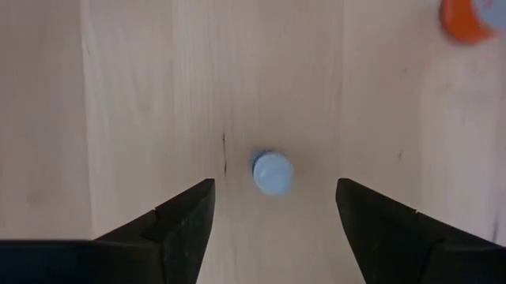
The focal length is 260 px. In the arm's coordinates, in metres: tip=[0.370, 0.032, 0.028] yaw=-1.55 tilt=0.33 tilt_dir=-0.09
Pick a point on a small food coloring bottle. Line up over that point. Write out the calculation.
Small food coloring bottle: at (274, 173)
Going straight down, the gripper lands at: (278, 188)
Offset right in the image ≈ -0.002 m
Offset up in the image ≈ 0.006 m
Image right, in the arm's axes = (cos(yaw), sin(yaw)) = (cos(-1.55), sin(-1.55)) = (0.021, -1.000)
Image up, in the arm's axes = (-sin(yaw), cos(yaw)) = (1.000, 0.021)
Move = offset right × image right + offset up × image up = -0.002 × (0.021, -1.000) + 0.006 × (1.000, 0.021) = (0.006, 0.002) m
Target = tip + move = (0.370, 0.032) + (0.006, 0.002) = (0.376, 0.034) m
Length of the move = √(0.006² + 0.002²) = 0.006 m
Already lined up (within 0.02 m)? 0.006 < 0.02, so yes
